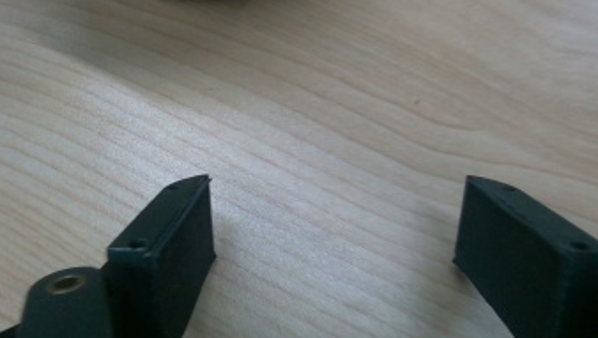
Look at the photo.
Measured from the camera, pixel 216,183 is 5 inches away.
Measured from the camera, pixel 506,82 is 6 inches away.
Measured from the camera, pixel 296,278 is 4 inches away.
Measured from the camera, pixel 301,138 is 5 inches away.
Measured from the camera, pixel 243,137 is 5 inches away.
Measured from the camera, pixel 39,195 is 5 inches away.
